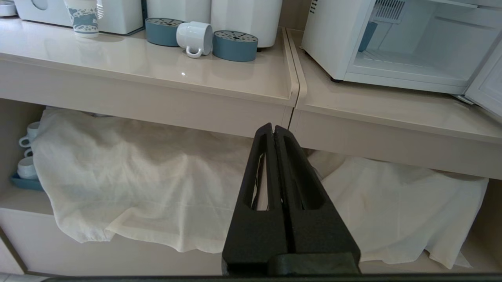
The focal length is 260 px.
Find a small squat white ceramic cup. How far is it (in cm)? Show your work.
Pixel: (26, 171)
Edges: (23, 158), (28, 179)
Span in the image = √((28 − 23)² + (179 − 158)²) = 22 px
True span ≈ 6.8 cm
Depth = focal length × true span ÷ span in the image = 260 × 6.8 ÷ 22 = 80.4 cm
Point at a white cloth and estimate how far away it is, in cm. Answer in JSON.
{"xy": [140, 177], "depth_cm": 76.0}
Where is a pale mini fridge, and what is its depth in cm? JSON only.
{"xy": [413, 44], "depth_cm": 78.3}
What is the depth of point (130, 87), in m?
0.504
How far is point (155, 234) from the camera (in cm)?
76.2
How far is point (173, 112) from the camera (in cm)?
53.1
